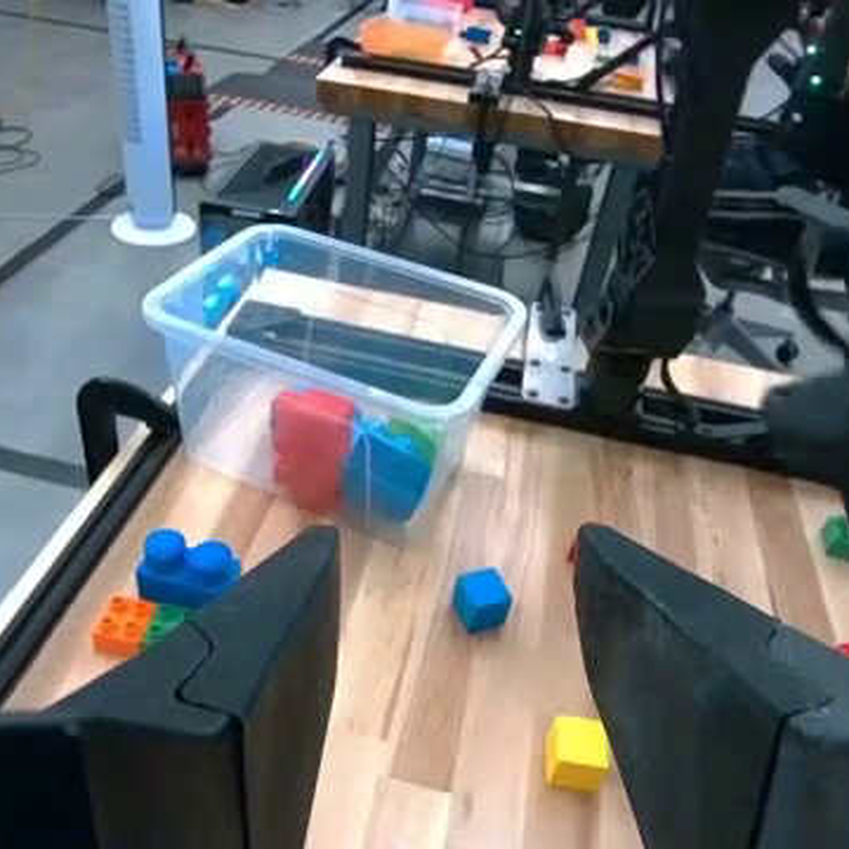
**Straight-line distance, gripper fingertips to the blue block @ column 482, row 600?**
I estimate 17.0 in.

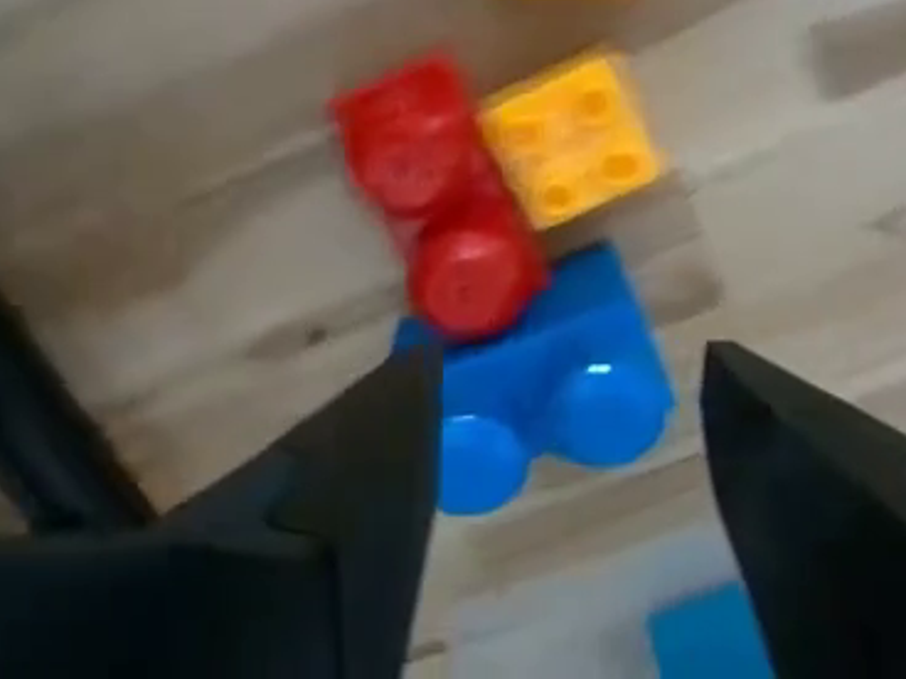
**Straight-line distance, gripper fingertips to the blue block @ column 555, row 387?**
I estimate 2.6 in.

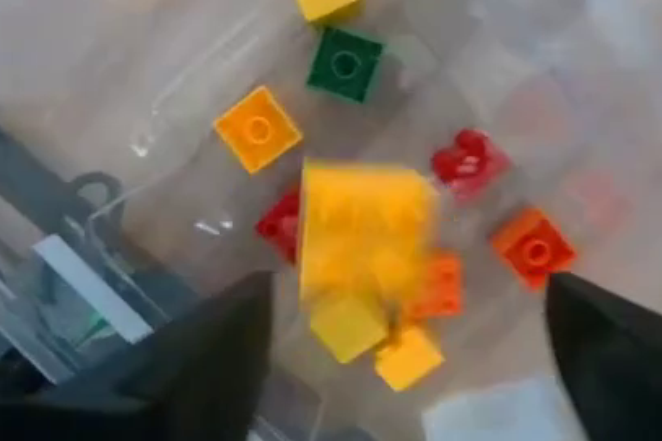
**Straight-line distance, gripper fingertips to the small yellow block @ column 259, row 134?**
I estimate 6.9 in.

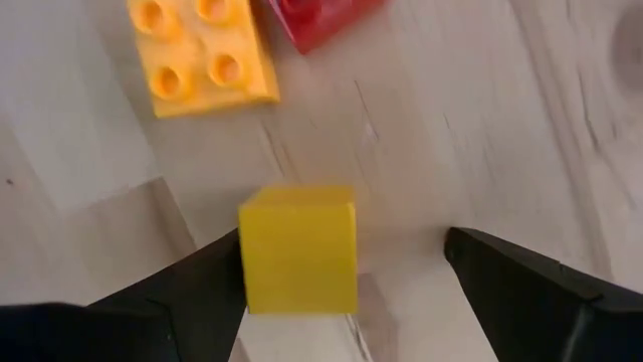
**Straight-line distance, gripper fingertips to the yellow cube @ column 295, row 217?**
I estimate 1.4 in.

